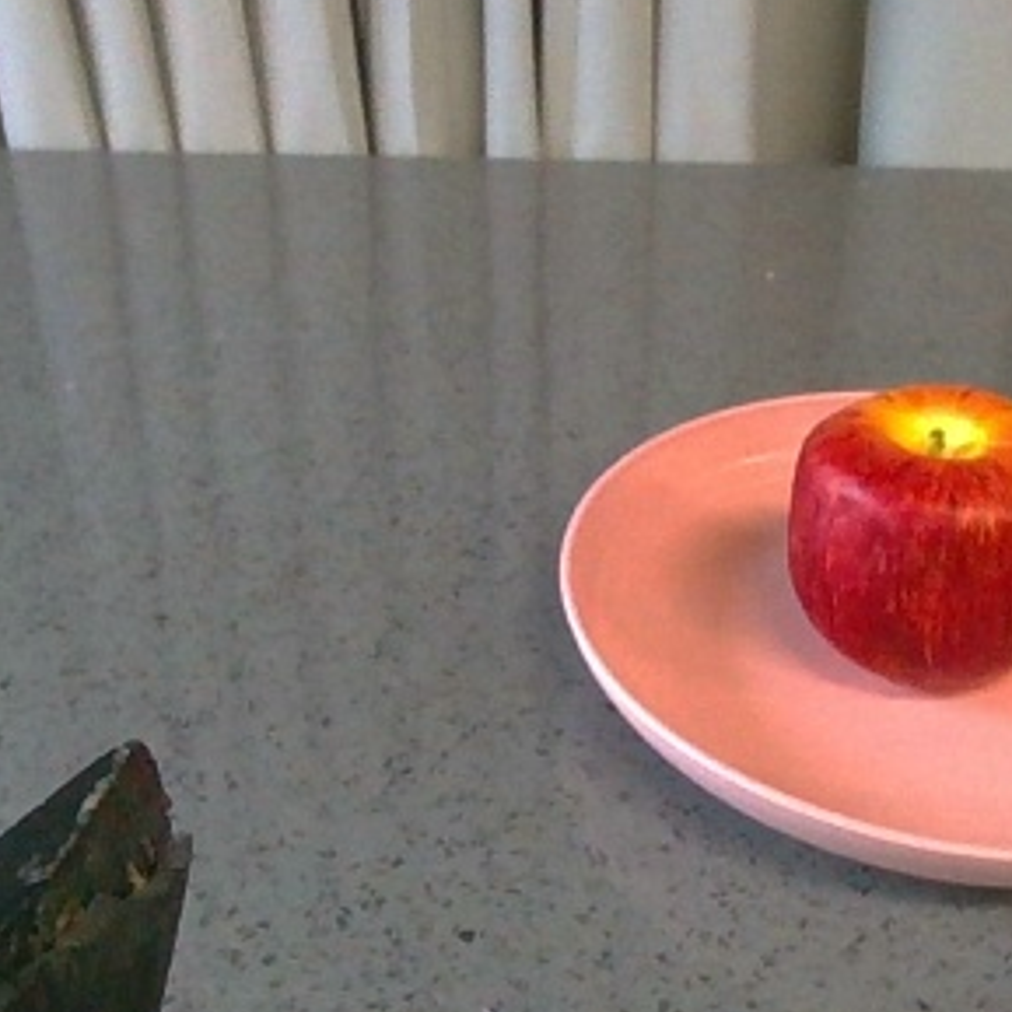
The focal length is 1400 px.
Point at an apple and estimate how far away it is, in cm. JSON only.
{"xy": [936, 516], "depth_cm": 30.3}
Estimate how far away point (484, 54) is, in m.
0.70
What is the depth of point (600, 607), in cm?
34.3
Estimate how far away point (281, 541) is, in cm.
40.6
